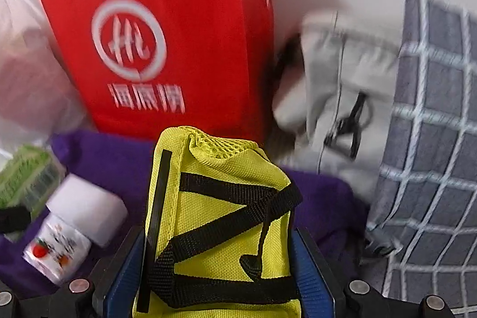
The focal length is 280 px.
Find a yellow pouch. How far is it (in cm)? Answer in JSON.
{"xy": [217, 290], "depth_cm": 9.7}
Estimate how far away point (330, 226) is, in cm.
21.6
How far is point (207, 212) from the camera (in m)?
0.111
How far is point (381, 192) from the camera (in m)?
0.172
